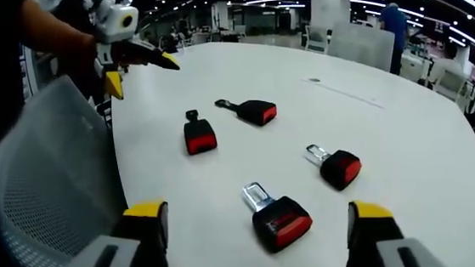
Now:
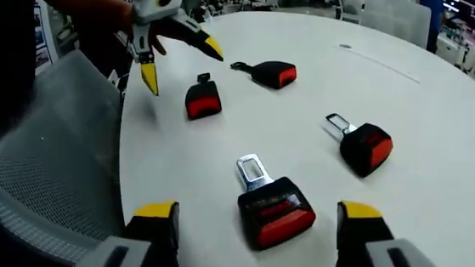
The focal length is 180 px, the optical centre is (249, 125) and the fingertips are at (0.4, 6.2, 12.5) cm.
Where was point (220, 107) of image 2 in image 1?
[216, 144]
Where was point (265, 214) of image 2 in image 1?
[277, 223]
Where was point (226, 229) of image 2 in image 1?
[243, 241]
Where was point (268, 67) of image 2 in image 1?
[252, 106]
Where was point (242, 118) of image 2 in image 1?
[236, 153]
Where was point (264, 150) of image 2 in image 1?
[261, 178]
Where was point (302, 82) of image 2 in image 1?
[282, 117]
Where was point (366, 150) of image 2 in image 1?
[341, 171]
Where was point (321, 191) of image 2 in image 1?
[311, 204]
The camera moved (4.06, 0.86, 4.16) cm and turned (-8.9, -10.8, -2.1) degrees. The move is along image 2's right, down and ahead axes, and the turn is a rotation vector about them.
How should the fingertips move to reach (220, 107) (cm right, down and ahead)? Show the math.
Same point in image 1: (216, 144)
Lens distortion: small
Without the rotation = (216, 144) rotated by (8.9, 10.8, 2.1) degrees = (250, 115)
Shift in x = 250 - 220 = 30 px
Pixels from centre = 250 - 249 = 1 px
Depth = (focal length * move right - pixels from centre * move ahead) / shift = (180 * 4.06 - 1 * 4.16) / 30 = (730.8 - 4.16) / 30 = 726.64 / 30 = 24.2 cm
Right of the camera = (x - centre x) * depth / focal length = (220 - 249) * 24.2 / 180 = -3.9 cm
Down from the camera = (y - centre y) * depth / focal length = (107 - 125) * 24.2 / 180 = -2.4 cm
From the fingertips = (right, down, depth) - fingertips = (-3.9, -2.4, 24.2) - (0.4, 6.2, 12.5) = (-4.3, -8.6, 11.7) cm
Is that point where the fingertips would close? no
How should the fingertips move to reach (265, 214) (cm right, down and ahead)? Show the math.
Same point in image 1: (277, 223)
Lens distortion: large, but it mostly cancels out here
Without the rotation = (277, 223) rotated by (8.9, 10.8, 2.1) degrees = (307, 194)
Shift in x = 307 - 265 = 42 px
Pixels from centre = 307 - 249 = 58 px
Depth = (focal length * move right - pixels from centre * move ahead) / shift = (180 * 4.06 - 58 * 4.16) / 42 = (730.8 - 241.28) / 42 = 489.52 / 42 = 11.7 cm
Right of the camera ≈ 1.1 cm
Down from the camera ≈ 6.3 cm
From the fingertips = (right, down, depth) - fingertips = (1.1, 6.3, 11.7) - (0.4, 6.2, 12.5) = (0.7, 0.1, -0.8) cm
Is that point where the fingertips would close? yes
